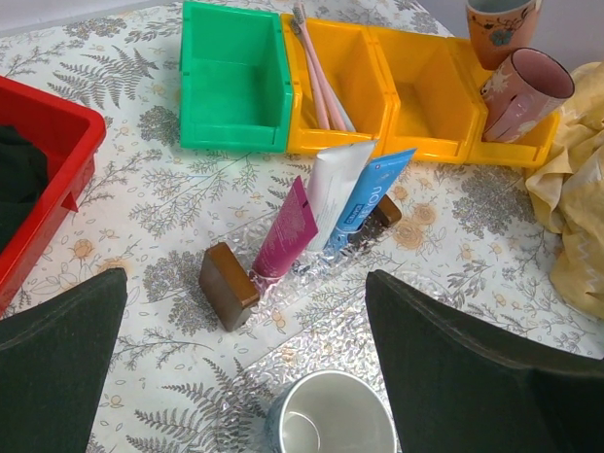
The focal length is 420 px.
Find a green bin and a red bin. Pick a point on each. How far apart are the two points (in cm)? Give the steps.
Green bin: pixel (232, 79), depth: about 55.8 cm
Red bin: pixel (48, 132), depth: about 41.3 cm
Offset across the image: about 20.5 cm
Depth offset = 55.8 - 41.3 = 14.5 cm
Distance = sqrt(offset across the image^2 + depth offset^2) = sqrt(20.5^2 + 14.5^2) = 25.1 cm
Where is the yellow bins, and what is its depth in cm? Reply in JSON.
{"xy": [422, 84], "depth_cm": 60.6}
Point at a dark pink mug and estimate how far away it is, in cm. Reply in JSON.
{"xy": [523, 92], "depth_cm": 47.9}
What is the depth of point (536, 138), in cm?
54.9
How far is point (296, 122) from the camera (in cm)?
46.9
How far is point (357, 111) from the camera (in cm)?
54.3
